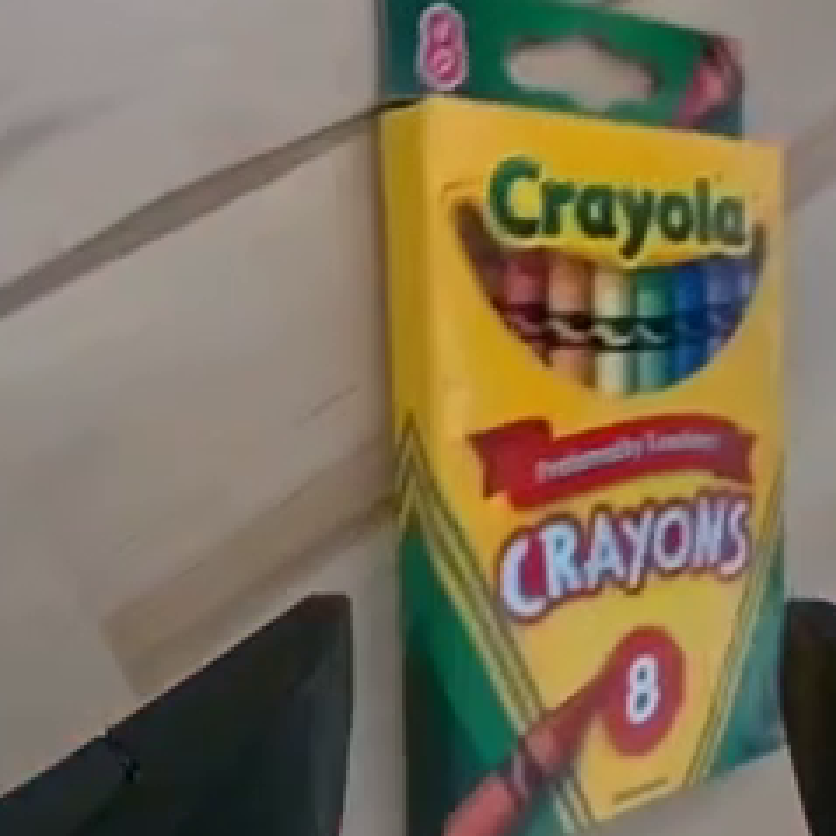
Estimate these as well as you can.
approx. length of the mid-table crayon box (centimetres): 11.4
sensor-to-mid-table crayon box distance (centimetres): 14.8
